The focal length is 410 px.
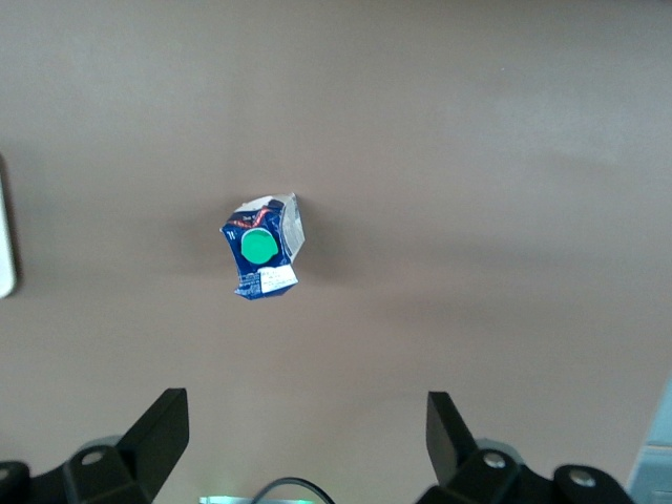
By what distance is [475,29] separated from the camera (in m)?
0.522

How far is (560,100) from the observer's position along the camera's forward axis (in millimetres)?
552

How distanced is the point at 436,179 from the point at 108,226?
462mm

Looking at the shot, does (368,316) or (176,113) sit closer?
(176,113)

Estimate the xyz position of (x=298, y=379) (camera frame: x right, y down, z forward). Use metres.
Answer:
(-0.063, 0.199, 0.640)

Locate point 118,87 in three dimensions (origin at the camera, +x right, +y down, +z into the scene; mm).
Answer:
(-283, -213, 516)

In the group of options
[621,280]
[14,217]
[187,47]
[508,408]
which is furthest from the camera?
[508,408]

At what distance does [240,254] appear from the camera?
397 mm

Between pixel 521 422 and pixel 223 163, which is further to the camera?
pixel 521 422

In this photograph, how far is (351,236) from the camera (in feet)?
1.918

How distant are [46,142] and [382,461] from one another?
2.293 ft

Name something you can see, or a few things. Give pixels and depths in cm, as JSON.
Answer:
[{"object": "milk", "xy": [260, 247], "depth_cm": 39.1}]

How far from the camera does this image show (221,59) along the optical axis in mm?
515

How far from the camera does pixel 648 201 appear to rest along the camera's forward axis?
59.6 centimetres

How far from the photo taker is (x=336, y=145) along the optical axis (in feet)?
1.807

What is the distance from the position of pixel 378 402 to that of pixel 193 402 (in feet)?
0.968

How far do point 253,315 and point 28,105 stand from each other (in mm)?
401

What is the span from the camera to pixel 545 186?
581mm
